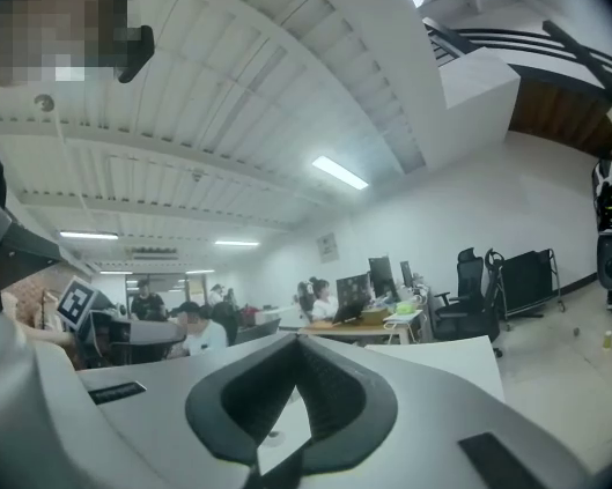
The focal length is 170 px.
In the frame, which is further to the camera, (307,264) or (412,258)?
(307,264)

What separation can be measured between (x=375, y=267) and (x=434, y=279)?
2098mm

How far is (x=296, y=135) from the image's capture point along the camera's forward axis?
2330 mm

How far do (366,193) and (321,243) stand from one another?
1.691m

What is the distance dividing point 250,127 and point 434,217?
3.591 m

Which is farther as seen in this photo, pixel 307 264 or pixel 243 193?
pixel 307 264

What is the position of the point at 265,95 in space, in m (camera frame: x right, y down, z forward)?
(-0.440, -1.713, 1.615)

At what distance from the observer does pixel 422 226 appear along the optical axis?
318.7cm

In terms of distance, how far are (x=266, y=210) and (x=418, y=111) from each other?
148.15 inches

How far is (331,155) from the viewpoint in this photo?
9.424 feet

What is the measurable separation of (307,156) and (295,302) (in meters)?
3.803

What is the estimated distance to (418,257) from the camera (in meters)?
3.192

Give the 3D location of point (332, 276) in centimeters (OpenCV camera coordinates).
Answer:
(66.6, 80.8, 429.5)

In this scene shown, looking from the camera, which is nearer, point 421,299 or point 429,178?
point 421,299

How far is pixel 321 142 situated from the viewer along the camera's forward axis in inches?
100.07

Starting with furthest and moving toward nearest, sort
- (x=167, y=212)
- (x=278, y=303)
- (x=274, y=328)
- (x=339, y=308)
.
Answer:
(x=278, y=303)
(x=167, y=212)
(x=339, y=308)
(x=274, y=328)

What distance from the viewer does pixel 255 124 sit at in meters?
1.975

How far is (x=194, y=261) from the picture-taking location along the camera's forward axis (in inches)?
221.90

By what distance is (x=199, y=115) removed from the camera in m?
1.613

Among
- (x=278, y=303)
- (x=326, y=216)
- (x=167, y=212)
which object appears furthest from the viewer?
(x=278, y=303)

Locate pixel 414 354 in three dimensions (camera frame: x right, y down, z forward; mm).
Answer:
(552, 546, 717)

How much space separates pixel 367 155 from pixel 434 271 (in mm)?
2549

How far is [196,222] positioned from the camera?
4.113 meters
